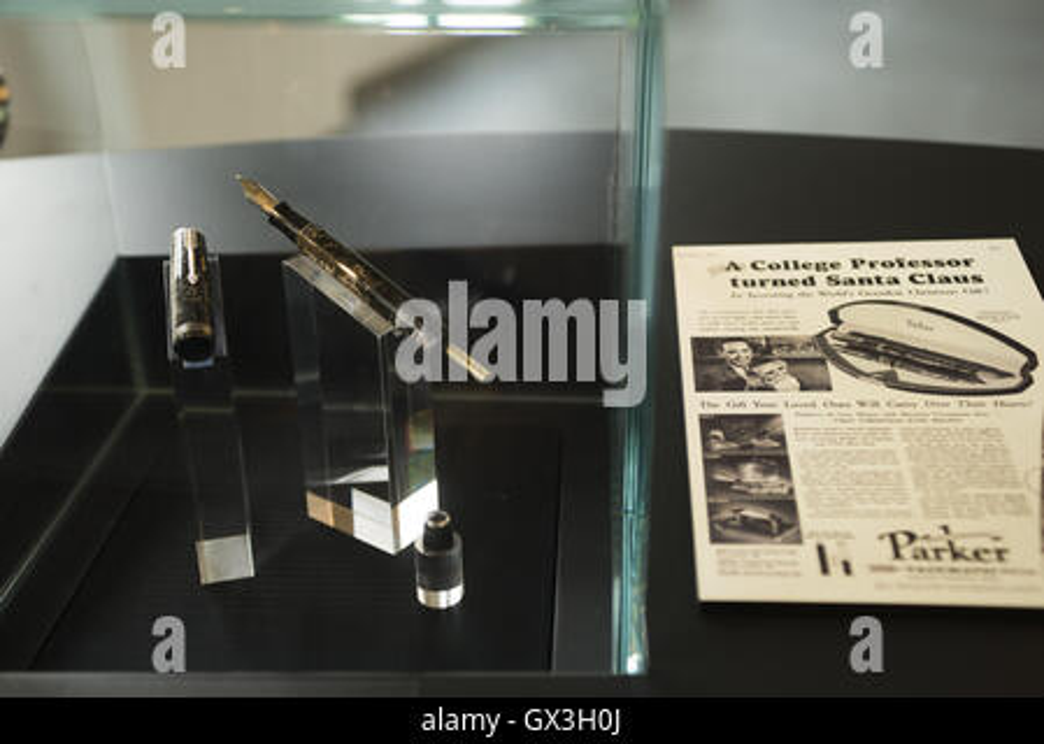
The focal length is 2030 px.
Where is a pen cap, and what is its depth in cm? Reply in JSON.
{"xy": [189, 296], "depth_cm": 75.0}
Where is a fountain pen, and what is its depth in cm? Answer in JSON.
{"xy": [345, 266], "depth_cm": 77.8}
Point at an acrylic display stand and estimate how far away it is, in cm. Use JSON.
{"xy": [212, 452], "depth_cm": 77.9}
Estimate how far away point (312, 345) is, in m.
0.80
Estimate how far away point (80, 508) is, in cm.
82.1
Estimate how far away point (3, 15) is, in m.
0.79
